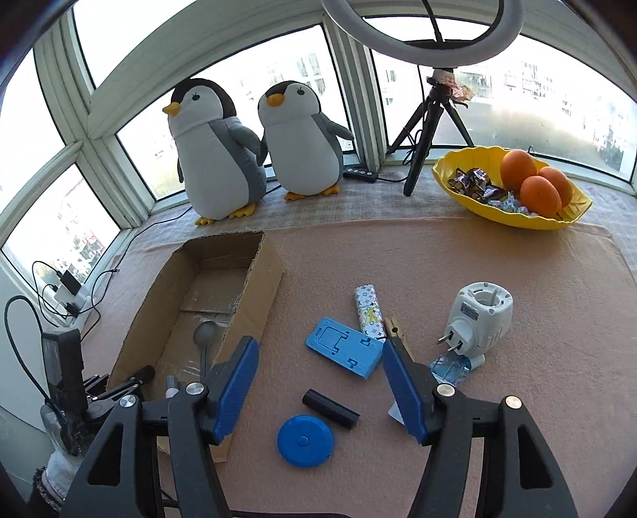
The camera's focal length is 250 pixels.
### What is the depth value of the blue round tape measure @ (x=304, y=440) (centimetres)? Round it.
Approx. 18 cm

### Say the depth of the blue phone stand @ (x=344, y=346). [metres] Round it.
Approx. 0.23 m

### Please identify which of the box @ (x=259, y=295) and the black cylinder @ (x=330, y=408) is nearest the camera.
The black cylinder

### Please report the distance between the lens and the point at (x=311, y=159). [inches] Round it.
Approx. 15 in

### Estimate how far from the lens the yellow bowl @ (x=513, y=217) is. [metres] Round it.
Approx. 0.23 m

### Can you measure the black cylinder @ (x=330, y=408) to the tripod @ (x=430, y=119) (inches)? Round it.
Approx. 16 in

